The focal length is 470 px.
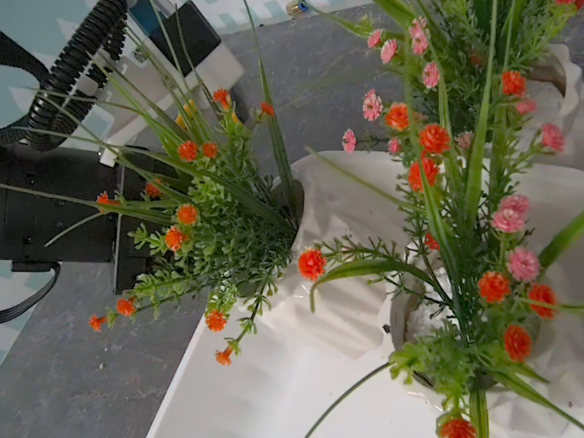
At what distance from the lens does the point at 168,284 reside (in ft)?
0.789

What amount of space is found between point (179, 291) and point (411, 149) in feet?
0.458

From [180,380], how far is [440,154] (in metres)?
0.241

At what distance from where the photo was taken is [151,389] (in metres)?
0.460

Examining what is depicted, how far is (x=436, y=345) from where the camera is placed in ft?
0.490

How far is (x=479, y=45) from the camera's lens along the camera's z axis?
20.8 centimetres

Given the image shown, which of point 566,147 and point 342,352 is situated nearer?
point 566,147

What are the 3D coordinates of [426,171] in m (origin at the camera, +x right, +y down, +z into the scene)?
(0.041, -0.013, 0.139)

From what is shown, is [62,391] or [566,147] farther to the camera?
[62,391]

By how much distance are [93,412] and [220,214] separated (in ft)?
1.199

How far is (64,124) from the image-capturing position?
23.6cm

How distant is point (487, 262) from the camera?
5.80 inches

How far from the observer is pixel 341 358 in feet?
1.074

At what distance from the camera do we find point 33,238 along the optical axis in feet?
0.810

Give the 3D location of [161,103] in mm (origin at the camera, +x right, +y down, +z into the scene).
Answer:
(-68, -58, 272)

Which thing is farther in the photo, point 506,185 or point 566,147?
point 566,147

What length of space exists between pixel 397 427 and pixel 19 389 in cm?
53.0

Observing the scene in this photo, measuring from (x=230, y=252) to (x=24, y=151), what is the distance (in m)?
0.106

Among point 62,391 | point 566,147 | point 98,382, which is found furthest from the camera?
point 62,391

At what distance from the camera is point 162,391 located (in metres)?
0.449

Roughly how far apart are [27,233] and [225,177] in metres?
0.098

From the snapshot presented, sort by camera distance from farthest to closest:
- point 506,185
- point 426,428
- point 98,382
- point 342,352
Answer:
point 98,382, point 342,352, point 426,428, point 506,185

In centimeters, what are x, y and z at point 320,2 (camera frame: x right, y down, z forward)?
(4.2, -26.7, 64.1)
